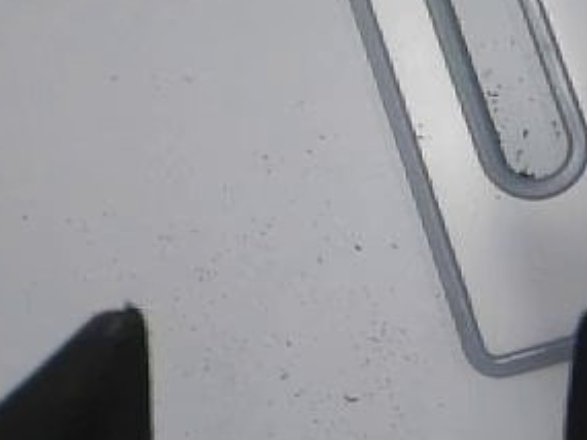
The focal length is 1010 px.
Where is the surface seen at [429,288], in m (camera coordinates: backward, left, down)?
(-0.380, -0.051, 0.026)

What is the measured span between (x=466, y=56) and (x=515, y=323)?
0.324ft

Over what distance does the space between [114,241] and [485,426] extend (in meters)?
0.161

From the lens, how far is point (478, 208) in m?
0.367

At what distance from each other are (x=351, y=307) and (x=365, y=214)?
0.036 m

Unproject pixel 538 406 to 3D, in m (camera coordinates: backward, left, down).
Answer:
(-0.371, -0.089, 0.067)

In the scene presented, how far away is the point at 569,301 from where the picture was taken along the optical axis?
1.180 feet

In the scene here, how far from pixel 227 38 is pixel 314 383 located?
0.453ft

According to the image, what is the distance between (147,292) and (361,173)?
0.326 ft

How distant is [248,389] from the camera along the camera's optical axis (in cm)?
40.1

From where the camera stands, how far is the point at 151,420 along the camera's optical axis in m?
0.126

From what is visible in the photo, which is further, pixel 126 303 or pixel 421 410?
pixel 126 303

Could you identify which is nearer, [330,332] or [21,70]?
[330,332]

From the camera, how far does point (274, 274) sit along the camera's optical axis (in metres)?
0.396

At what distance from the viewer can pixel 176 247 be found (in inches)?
15.99

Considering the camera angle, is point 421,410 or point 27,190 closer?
point 421,410

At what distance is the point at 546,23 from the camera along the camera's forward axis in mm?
354

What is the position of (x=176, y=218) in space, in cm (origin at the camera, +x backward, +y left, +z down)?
(-40.5, 4.6, -0.1)

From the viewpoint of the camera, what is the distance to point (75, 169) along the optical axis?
1.366 feet

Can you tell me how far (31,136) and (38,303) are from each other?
0.068 metres

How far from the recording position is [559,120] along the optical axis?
1.178 feet
